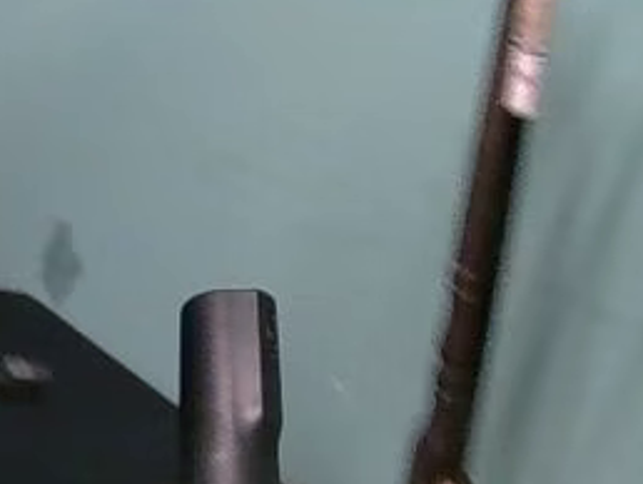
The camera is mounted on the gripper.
- depth of pixel column 260, row 465
- ~16 cm
- depth of pixel column 140, row 118
- ~71 cm
- depth of pixel column 240, row 240
- ~64 cm
